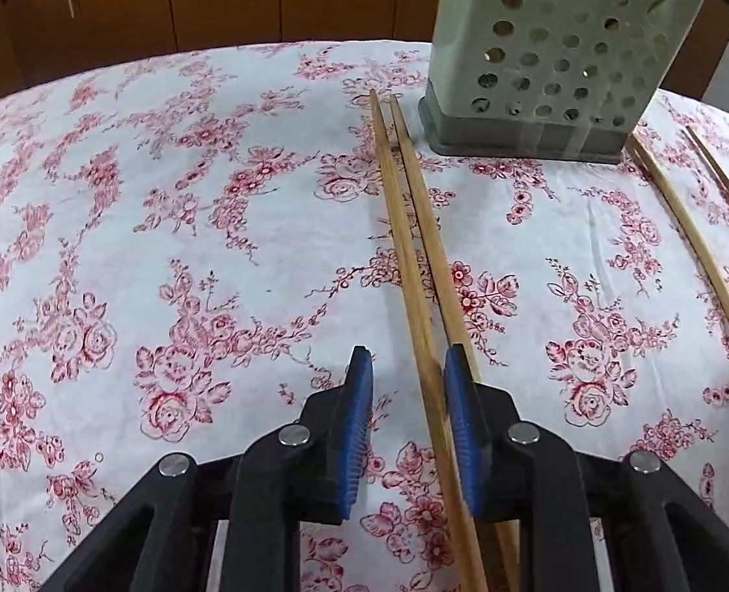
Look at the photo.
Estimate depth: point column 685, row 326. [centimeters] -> About 14.3 centimeters.
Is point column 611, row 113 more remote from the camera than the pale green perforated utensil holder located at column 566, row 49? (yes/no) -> yes
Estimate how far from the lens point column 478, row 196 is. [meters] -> Somewhere near 0.182 meters.
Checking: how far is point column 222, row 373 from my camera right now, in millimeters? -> Somewhere near 131 millimeters.
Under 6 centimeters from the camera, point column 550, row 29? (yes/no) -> no
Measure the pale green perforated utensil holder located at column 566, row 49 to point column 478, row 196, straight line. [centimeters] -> It's about 8.6 centimeters.
